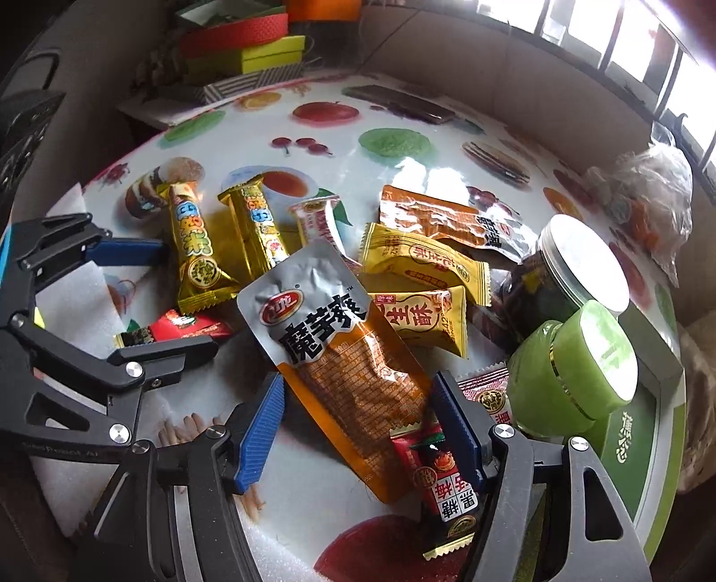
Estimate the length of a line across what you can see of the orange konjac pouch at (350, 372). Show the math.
Physical size ≈ 5.2 cm
Edges: (304, 406), (399, 337)
Apparent size = √((399 − 304)² + (406 − 337)²) = 117 px
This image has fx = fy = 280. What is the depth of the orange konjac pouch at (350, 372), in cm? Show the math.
Distance = focal length × physical size / apparent size = 280 × 5.2 / 117 = 12.4 cm
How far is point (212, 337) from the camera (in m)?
0.125
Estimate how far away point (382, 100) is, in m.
0.327
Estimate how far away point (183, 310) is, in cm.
12.1
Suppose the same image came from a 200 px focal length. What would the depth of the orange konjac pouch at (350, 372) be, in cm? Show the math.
Distance = focal length × physical size / apparent size = 200 × 5.2 / 117 = 8.9 cm
